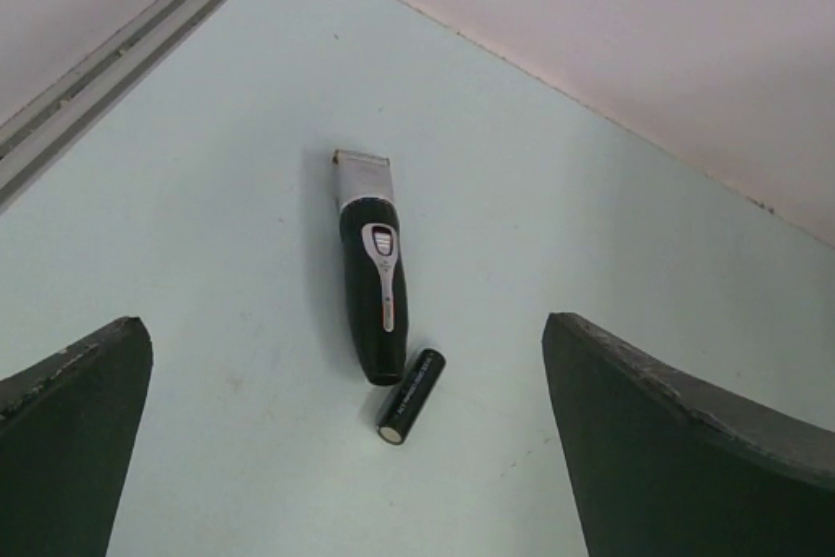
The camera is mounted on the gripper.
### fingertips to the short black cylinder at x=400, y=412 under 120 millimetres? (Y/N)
N

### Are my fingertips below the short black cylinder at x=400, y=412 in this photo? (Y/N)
N

